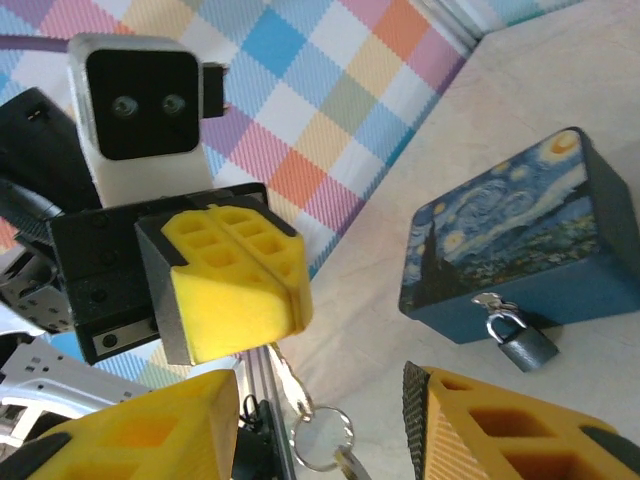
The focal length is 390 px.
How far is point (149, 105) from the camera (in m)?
0.147
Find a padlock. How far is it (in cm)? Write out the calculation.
Location: (527, 347)
Endpoints: (504, 353), (531, 326)
Size in the image = √((531 - 504)² + (353 - 326)²) = 38 px
Physical size ≈ 3.0 cm
Distance = focal length × physical size / size in the image = 390 × 3.0 / 38 = 30.8 cm
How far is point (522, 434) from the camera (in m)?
0.067
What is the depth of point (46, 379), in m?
0.419
